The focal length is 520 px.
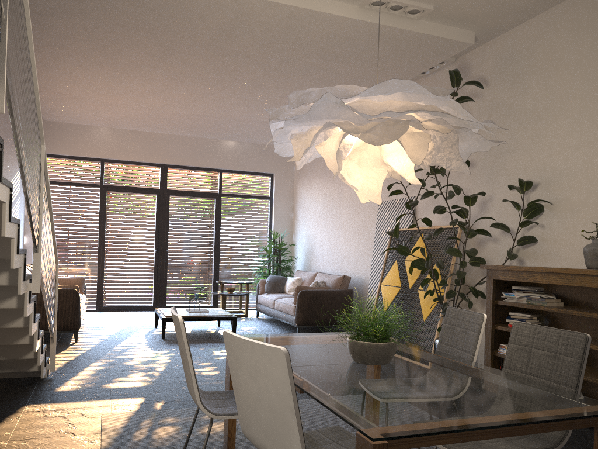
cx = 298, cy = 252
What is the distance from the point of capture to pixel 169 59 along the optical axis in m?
5.99

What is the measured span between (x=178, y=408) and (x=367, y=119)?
2838mm

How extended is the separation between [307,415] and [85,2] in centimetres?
408

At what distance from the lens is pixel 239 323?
8805 mm

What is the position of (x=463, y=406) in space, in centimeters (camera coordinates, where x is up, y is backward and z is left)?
(-52, -175, -56)

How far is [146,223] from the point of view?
10219 millimetres

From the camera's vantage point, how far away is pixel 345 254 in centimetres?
866

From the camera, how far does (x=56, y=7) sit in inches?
188

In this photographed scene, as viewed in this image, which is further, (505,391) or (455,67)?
(455,67)

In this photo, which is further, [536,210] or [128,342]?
[128,342]

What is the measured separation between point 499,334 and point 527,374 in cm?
262

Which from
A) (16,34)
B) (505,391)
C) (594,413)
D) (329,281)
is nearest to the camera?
(594,413)

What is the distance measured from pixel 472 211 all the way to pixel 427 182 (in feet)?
3.17

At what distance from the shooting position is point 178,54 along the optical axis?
583 centimetres

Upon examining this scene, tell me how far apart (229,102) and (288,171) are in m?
3.54

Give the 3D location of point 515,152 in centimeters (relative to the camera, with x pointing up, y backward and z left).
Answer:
(100, -512, -214)

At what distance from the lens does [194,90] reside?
712 cm

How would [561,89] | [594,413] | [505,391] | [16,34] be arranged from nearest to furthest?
[594,413], [505,391], [16,34], [561,89]

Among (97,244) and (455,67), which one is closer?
(455,67)

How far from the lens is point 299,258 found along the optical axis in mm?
10671

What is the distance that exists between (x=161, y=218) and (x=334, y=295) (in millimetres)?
4308

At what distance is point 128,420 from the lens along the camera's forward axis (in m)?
3.64

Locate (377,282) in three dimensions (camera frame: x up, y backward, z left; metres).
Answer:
(-0.42, -7.36, -1.12)
